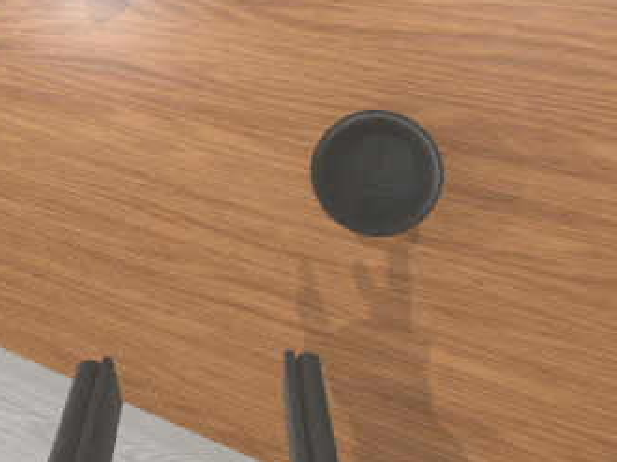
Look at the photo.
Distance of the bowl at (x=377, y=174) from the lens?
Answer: About 411 mm.
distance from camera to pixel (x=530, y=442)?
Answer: About 458 mm.
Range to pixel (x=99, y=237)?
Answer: About 517 mm.
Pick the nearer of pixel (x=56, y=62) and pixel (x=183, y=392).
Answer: Pixel (x=56, y=62).
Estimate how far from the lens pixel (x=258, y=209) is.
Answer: About 454 mm.
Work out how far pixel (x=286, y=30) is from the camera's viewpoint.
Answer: About 395 mm.
